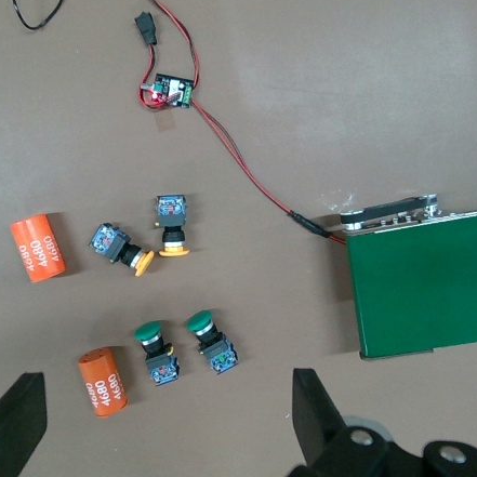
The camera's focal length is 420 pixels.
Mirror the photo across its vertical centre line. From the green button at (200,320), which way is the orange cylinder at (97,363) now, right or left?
right

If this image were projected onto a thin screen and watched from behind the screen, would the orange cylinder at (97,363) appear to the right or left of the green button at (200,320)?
right

